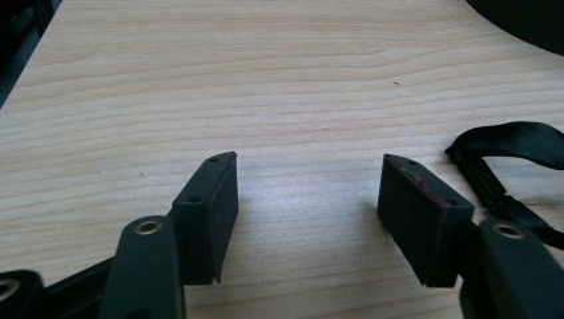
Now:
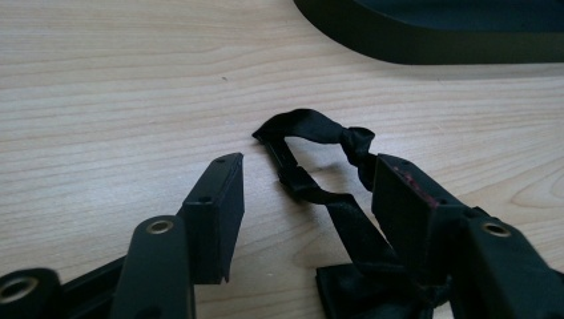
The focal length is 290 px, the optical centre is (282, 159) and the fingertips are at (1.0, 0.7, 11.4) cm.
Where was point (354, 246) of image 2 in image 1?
out of view
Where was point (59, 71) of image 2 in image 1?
[229, 71]
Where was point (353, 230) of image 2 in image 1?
out of view
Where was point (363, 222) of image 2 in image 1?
out of view
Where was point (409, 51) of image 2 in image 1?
out of view
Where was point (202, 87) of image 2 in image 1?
[373, 92]
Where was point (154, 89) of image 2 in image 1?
[322, 93]
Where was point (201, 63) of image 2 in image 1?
[368, 65]
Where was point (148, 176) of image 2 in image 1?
[325, 189]
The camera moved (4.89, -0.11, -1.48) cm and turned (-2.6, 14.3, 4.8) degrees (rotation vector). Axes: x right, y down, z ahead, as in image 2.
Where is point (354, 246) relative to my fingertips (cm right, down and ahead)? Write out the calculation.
In image 1: out of view, so can't triangulate
Depth ≈ 9.8 cm
Right of the camera = (x - centre x) · depth / focal length = (354 - 282) · 9.8 / 290 = 2.4 cm
Down from the camera = (y - centre y) · depth / focal length = (246 - 159) · 9.8 / 290 = 2.9 cm
Offset = (right, down, depth) - fingertips = (2.4, 2.9, 9.8) - (1.0, 0.7, 11.4) = (1.4, 2.2, -1.6) cm
If I closed now, would that point be between the fingertips? maybe
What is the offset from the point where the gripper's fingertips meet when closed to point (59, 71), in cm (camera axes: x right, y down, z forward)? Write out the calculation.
In image 1: (229, 71)
Lens distortion: small
Without the rotation = (229, 71) rotated by (2.6, -14.3, -4.8) degrees = (139, 57)
Shift in x = 139 - 59 = 80 px
Pixels from centre = 139 - 282 = -143 px
Depth = (focal length · move right - pixels from centre · move ahead) / shift = (290 · 4.89 - (-143) · (-1.48)) / 80 = (1418.1 - 211.64) / 80 = 1206.46 / 80 = 15.1 cm
Right of the camera ≈ -11.8 cm
Down from the camera ≈ -4.7 cm
Offset = (right, down, depth) - fingertips = (-11.8, -4.7, 15.1) - (1.0, 0.7, 11.4) = (-12.8, -5.4, 3.7) cm
If I closed now, would that point be between the fingertips? no
